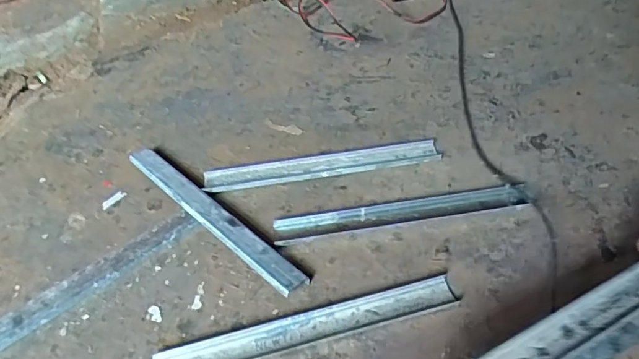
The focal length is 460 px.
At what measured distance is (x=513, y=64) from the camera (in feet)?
2.844

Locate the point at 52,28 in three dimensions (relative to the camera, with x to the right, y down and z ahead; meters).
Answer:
(-0.661, -0.375, 1.149)

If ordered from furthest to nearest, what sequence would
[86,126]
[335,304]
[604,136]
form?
[86,126] → [604,136] → [335,304]

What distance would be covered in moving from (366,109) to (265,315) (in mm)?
414

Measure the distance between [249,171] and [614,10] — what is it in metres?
0.808

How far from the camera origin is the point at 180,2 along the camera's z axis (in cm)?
112.6

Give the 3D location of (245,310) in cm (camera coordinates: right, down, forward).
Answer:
(-9.4, 16.6, 58.7)

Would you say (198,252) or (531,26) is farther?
(531,26)

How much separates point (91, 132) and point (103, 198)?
0.556 ft

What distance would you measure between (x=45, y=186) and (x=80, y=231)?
0.117m

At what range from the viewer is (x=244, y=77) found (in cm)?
90.1

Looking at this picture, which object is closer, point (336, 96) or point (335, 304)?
point (335, 304)

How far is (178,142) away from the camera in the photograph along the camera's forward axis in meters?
0.790

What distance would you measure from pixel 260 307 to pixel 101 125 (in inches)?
18.78

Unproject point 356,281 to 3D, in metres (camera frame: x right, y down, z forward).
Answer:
(0.048, 0.133, 0.600)

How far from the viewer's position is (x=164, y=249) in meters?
0.647

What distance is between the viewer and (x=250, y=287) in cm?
60.8

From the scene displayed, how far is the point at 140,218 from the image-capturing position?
69.1 cm

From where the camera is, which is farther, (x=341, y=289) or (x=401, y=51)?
(x=401, y=51)

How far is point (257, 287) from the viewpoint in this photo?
606 millimetres

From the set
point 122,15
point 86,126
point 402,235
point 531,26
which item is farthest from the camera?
point 122,15

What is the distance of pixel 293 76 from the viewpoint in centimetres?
89.4

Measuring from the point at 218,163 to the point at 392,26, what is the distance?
48.3 centimetres
